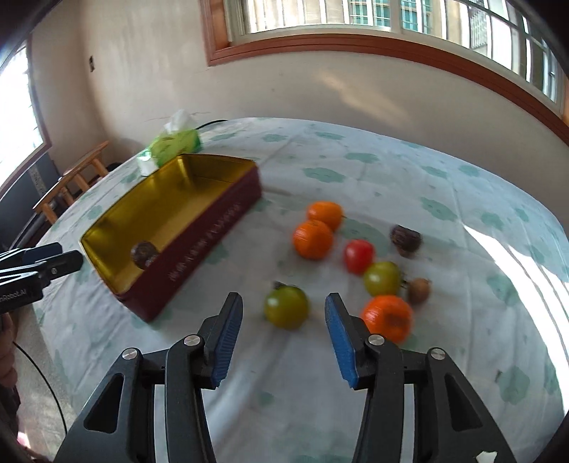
Measured in 3D, the distance from the dark fruit located at [405, 238] to the red tomato located at [359, 254] is 5.8 centimeters.
The dark fruit located at [405, 238] is at a depth of 20.0 centimeters.
From the lens, the red tomato located at [359, 254] is about 19.3 centimeters away.
From where the picture was taken, point [454, 282] is about 18.2 centimeters away.
Seen from the camera, the gold-lined red tin located at [213, 220] lies at a depth of 23.1 centimeters.
The small brown fruit located at [419, 290] sits 16.5 centimeters from the camera.
Point [357, 185] and point [143, 104] differ in depth, and the closer of them is point [357, 185].
